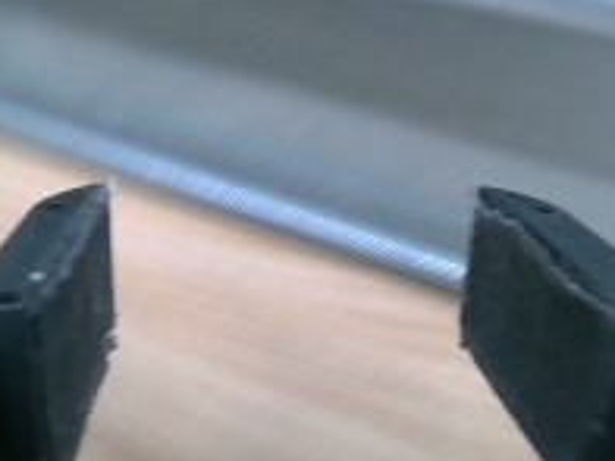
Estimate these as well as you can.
(1) How distant is the spot at pixel 349,1 from the spot at pixel 534,349 in inches?
Solution: 11.3 in.
(2) I'm trying to figure out how much farther back the spot at pixel 349,1 is than the spot at pixel 149,130. Any idea in inches?
Solution: 4.1 in.
(3) How far does the spot at pixel 440,98 lie from the point of view of this shot in inches?
Solution: 11.1 in.
(4) How much is the distance from the spot at pixel 572,196 to the spot at pixel 268,406 in inches?
Solution: 5.4 in.
(5) From this vantage point, how far off is the spot at pixel 572,196 in inches?
Solution: 9.6 in.
(6) what is distance of the spot at pixel 277,396 to the camera
In inches, please.
Solution: 6.5 in.
(7) 2 in: is the spot at pixel 534,349 farther than that from the camera? Answer yes or no.
Solution: Yes.
